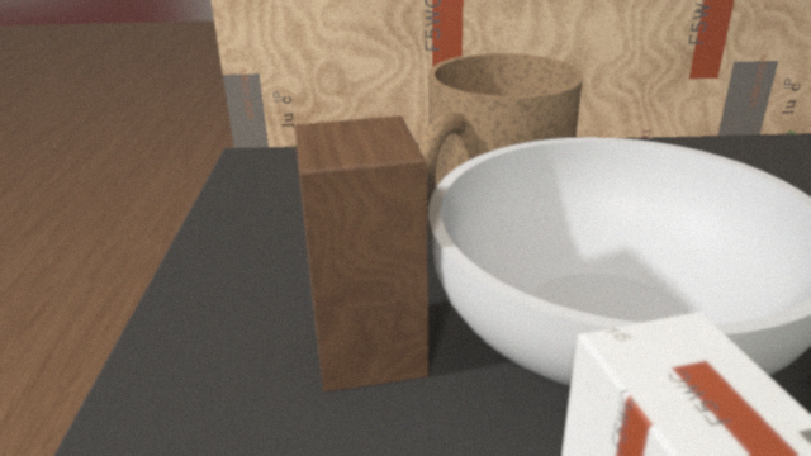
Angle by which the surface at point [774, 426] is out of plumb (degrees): 90
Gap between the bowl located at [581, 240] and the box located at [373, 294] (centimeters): 0.5
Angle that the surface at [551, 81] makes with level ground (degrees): 90
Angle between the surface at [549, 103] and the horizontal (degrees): 90
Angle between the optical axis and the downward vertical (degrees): 61
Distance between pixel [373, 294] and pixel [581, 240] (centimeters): 12.3
